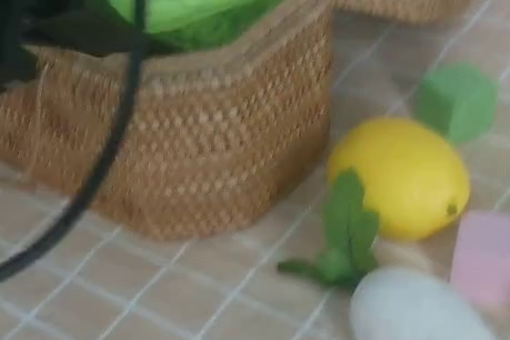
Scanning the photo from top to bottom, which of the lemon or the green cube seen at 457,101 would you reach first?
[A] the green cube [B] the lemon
A
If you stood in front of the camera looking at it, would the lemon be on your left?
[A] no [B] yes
B
